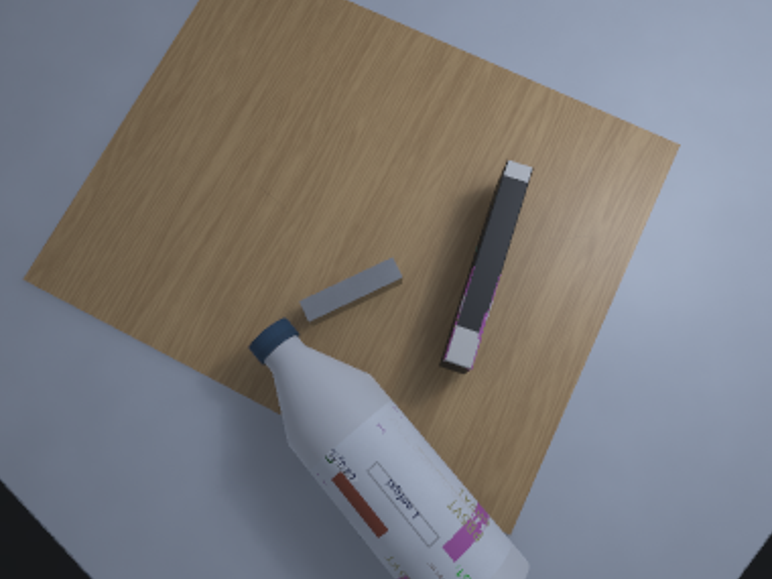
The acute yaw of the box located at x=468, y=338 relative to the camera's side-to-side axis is 71°.
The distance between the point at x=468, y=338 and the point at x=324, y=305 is 3.8 inches.
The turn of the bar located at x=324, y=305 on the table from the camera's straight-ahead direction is 65°.
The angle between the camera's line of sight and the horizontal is 78°.
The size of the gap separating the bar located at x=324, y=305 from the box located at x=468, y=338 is 1.6 inches.
